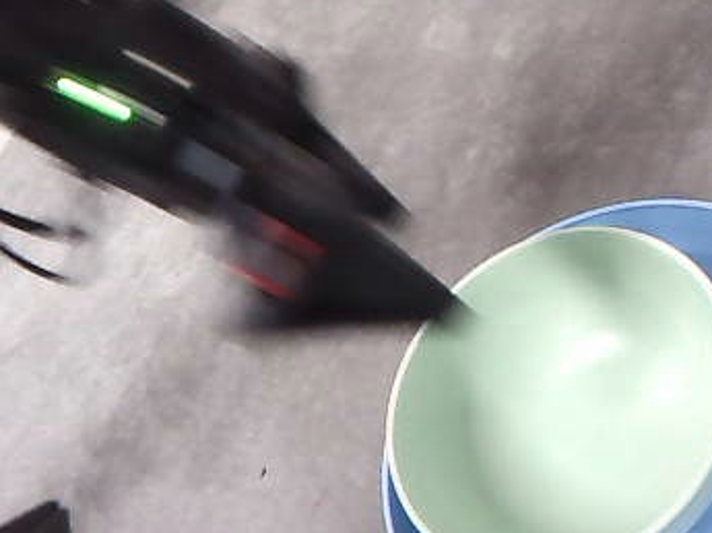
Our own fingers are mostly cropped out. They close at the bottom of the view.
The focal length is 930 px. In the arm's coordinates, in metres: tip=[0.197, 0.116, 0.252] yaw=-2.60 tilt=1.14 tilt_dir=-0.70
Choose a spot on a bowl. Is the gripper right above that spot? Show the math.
Bowl: pixel (570, 401)
Going straight down, the gripper lands: below the image
Gap right in the image ≈ -0.069 m
Gap up in the image ≈ 0.156 m
Image right, in the arm's axes = (cos(yaw), sin(yaw)) = (cos(-2.60), sin(-2.60)) = (-0.857, -0.516)
Image up, in the arm's axes = (-sin(yaw), cos(yaw)) = (0.516, -0.857)
Move = gap right · image right + gap up · image up = -0.069 · (-0.857, -0.516) + 0.156 · (0.516, -0.857) = (0.140, -0.098) m
Target = tip + move = (0.197, 0.116) + (0.140, -0.098) = (0.337, 0.018) m
Length of the move = √(0.140² + (-0.098)²) = 0.171 m
Lined up (within 0.02 m)? 0.171 ≥ 0.02, so no
